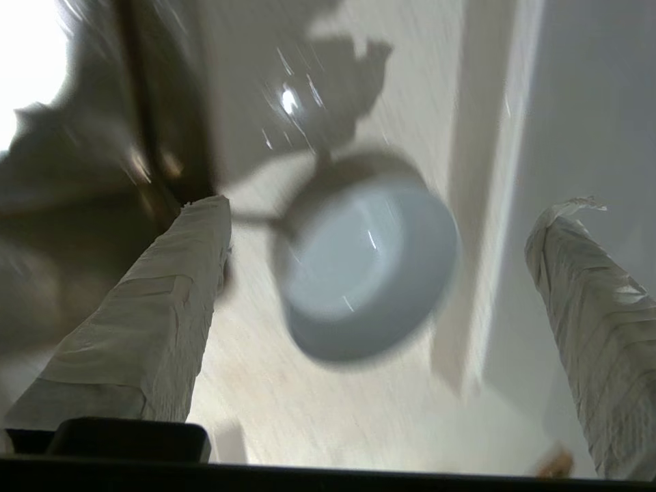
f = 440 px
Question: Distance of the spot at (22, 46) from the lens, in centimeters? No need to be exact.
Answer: Roughly 22 centimeters from the viewpoint.

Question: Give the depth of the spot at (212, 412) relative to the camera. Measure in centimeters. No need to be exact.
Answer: 30 centimeters, roughly.

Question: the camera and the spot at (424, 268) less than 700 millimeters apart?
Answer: Yes.

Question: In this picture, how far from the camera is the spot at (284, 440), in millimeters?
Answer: Depth: 346 millimeters.

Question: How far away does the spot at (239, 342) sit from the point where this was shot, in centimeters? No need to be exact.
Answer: Roughly 29 centimeters from the viewpoint.

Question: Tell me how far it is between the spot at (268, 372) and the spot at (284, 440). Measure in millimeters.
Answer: My estimate is 72 millimeters.

